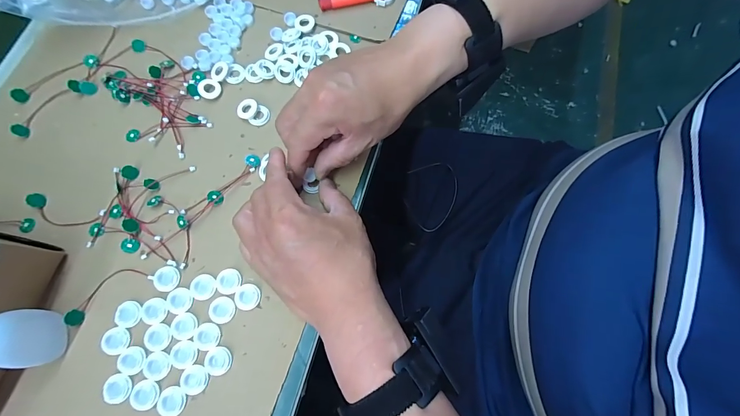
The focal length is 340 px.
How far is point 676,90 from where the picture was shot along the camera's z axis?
120.4 centimetres

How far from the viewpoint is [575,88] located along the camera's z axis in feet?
3.937

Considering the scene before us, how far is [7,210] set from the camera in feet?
1.114

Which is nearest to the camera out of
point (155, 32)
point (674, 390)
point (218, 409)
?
point (674, 390)

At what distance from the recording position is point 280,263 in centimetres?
27.0

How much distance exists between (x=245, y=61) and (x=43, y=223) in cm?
25.9

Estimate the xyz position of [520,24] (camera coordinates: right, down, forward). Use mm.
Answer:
(130, -159, 298)

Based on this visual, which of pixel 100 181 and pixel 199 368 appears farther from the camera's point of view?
pixel 100 181

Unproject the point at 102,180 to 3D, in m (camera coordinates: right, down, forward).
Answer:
(-0.272, -0.028, 0.350)

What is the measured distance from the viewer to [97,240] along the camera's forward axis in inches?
13.07

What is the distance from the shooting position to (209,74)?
37.9cm

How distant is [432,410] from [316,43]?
366mm

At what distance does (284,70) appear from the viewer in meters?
0.377

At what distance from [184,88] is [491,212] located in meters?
0.400

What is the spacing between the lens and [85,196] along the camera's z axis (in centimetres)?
34.5

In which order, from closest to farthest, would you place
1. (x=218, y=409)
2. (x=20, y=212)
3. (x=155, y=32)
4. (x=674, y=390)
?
(x=674, y=390)
(x=218, y=409)
(x=20, y=212)
(x=155, y=32)

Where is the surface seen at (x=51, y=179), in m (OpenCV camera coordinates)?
(-0.324, -0.029, 0.350)

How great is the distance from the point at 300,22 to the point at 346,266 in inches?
11.50

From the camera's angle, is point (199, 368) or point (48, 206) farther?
point (48, 206)

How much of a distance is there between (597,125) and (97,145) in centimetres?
131.9

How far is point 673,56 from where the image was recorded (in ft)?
4.013

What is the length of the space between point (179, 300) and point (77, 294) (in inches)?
3.78

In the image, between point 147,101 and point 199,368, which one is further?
point 147,101
